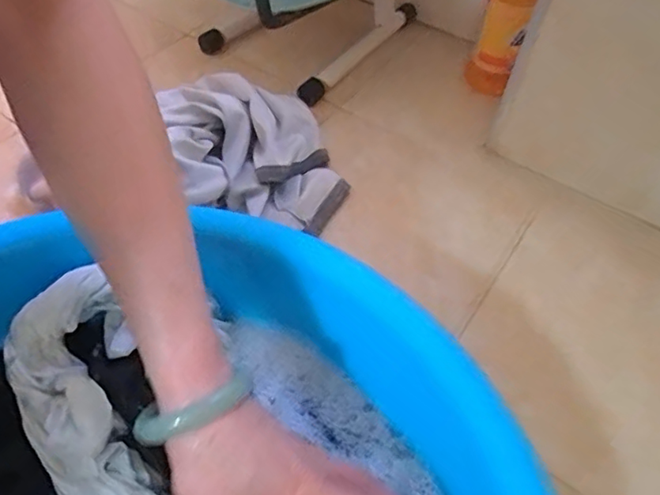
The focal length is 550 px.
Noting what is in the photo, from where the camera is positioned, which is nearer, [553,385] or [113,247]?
[113,247]

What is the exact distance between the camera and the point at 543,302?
59.2 cm

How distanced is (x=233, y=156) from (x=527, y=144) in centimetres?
43.8

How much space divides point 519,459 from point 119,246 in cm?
24.9

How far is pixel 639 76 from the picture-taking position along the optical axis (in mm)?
621

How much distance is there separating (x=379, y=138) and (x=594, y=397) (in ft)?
1.276

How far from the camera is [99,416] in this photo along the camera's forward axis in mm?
350

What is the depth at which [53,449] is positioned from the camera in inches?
14.02

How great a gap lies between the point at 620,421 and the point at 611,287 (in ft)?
0.508

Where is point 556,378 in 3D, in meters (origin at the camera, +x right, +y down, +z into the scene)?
(0.220, 0.126, 0.556)

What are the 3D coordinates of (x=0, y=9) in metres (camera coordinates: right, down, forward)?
(-0.158, -0.114, 0.255)

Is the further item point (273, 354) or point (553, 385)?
point (553, 385)

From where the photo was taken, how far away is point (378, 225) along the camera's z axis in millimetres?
653

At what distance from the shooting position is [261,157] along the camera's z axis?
2.075 feet

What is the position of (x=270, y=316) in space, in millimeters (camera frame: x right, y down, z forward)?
(-46, 53, 435)

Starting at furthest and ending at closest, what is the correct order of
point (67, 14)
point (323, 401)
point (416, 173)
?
point (416, 173)
point (323, 401)
point (67, 14)

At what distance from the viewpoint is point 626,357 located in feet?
1.862

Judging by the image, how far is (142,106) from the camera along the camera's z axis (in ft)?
0.958

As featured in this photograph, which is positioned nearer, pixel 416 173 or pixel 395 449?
pixel 395 449

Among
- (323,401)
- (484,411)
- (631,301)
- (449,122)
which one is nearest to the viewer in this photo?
(484,411)

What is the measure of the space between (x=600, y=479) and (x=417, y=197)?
0.327 metres

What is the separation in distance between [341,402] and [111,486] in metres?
0.162

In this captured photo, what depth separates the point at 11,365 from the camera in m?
0.366
